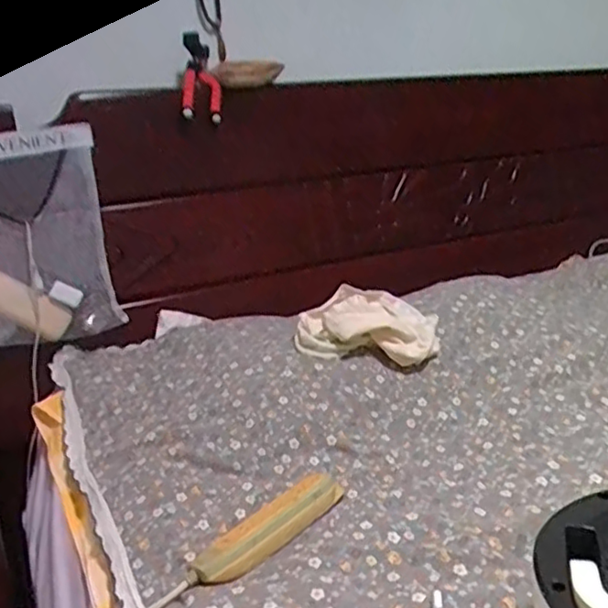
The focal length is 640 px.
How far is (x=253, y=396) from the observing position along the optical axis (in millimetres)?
860

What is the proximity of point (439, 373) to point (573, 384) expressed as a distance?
0.608 feet

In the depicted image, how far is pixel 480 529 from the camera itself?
0.618 m

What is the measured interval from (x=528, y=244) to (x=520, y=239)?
38 mm

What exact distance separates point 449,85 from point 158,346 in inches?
38.99

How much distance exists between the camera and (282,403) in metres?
0.846

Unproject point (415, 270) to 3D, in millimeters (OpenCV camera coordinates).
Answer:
(254, -76, 1452)

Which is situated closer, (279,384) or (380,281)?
(279,384)

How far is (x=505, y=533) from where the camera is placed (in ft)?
1.965

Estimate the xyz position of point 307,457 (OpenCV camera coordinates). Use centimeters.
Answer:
(0.4, 19.0, 78.7)

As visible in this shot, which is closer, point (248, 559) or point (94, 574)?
point (248, 559)

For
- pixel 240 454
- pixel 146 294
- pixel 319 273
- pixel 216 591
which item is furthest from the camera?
pixel 319 273

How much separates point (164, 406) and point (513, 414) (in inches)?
19.03

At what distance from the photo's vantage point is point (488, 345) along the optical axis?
0.961 metres

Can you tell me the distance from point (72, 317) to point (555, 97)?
1391 millimetres

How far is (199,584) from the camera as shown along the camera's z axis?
610mm

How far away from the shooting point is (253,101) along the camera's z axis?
3.937ft

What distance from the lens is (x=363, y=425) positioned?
0.830m

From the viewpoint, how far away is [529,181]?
156.7cm

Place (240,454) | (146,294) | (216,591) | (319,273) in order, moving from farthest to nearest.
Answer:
(319,273) → (146,294) → (240,454) → (216,591)

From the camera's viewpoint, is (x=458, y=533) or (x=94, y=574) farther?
(x=94, y=574)

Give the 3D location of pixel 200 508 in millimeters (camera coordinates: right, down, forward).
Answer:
(-119, 234, 727)

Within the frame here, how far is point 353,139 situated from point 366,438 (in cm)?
82.9
